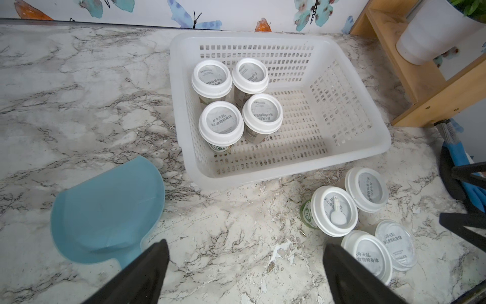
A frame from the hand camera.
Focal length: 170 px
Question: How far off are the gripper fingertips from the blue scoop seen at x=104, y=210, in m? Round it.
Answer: 0.27 metres

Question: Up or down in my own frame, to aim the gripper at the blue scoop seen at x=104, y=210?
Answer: down

